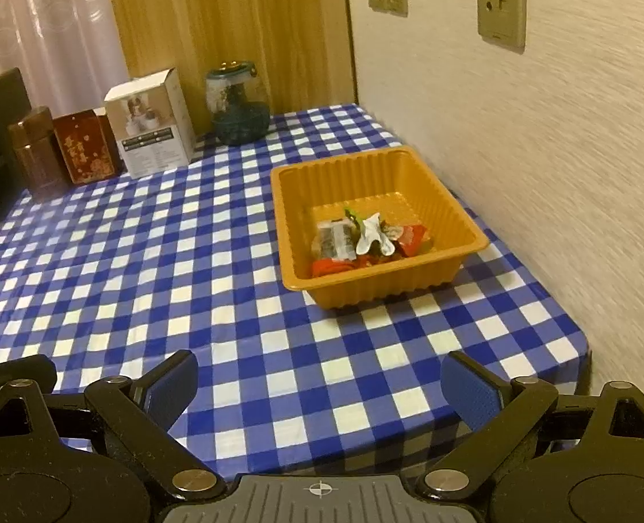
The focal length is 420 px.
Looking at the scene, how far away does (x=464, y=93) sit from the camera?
1.705 ft

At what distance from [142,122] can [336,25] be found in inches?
18.70

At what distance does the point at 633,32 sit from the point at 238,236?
21.28 inches

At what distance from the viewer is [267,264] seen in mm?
548

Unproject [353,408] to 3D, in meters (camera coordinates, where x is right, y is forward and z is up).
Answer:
(0.028, 0.368, -0.131)

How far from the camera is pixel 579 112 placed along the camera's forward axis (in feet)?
1.075

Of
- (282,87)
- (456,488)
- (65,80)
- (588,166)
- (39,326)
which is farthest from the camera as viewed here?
(65,80)

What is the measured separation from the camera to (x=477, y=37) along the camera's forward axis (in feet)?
1.461

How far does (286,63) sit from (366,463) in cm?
83.3

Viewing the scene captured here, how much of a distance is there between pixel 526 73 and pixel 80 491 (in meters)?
0.477

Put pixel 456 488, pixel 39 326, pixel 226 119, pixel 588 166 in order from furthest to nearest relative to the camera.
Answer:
pixel 226 119 > pixel 39 326 > pixel 588 166 > pixel 456 488

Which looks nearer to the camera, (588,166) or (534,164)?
(588,166)

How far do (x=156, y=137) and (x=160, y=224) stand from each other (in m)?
0.225

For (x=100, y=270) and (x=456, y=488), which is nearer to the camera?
(x=456, y=488)

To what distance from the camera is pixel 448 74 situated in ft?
1.795

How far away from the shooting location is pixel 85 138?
775 mm

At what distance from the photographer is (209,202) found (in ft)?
2.292

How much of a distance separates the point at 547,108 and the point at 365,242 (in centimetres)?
24.6

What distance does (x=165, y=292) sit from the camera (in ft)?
1.739

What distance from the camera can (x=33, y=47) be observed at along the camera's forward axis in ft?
4.345

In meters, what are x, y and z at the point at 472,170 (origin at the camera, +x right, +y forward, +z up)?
(0.208, 0.563, 0.125)

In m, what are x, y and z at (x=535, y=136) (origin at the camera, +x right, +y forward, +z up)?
(0.227, 0.404, 0.132)

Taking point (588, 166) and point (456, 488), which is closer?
point (456, 488)
